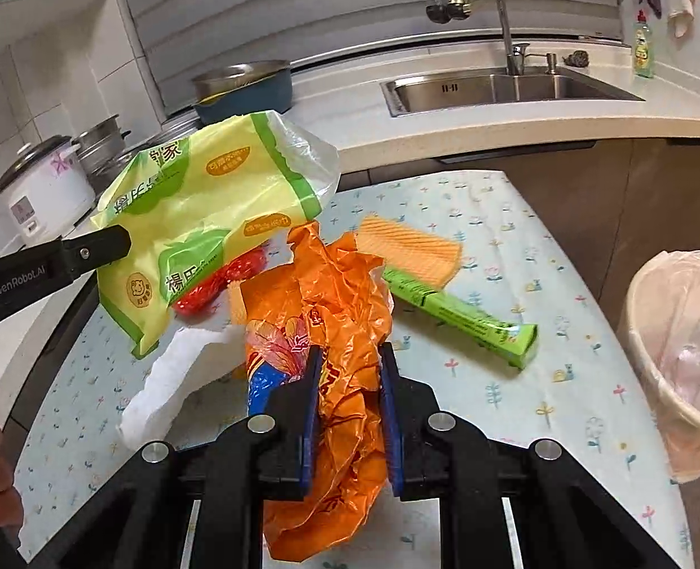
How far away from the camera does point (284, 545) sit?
0.288 ft

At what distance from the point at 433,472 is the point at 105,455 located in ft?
1.15

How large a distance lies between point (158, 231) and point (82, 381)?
348 millimetres

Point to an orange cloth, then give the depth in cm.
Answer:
(412, 247), 35.5 cm

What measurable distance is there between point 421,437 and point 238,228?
0.13 metres

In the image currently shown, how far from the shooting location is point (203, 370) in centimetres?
27.3

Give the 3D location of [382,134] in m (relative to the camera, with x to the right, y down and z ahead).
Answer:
(0.050, -0.230, 0.502)

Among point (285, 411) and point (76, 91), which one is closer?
point (285, 411)

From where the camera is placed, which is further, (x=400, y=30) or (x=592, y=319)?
(x=400, y=30)

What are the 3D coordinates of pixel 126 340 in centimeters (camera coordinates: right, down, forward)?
(-29.6, 7.6, 39.2)

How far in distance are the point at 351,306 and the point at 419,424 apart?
0.209 feet

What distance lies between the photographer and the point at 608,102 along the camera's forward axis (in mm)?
465

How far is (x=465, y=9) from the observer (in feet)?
1.77

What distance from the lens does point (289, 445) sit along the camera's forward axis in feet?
0.24

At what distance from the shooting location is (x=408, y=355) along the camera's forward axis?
0.28 m

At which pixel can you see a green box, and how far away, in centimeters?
(462, 315), 23.3 centimeters

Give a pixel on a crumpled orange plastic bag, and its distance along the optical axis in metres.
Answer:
(333,298), 0.140 metres

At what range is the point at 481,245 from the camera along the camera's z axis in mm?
353

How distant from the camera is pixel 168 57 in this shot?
2.829ft

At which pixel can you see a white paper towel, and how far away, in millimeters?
[169,383], 262 millimeters

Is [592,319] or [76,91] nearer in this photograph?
[592,319]
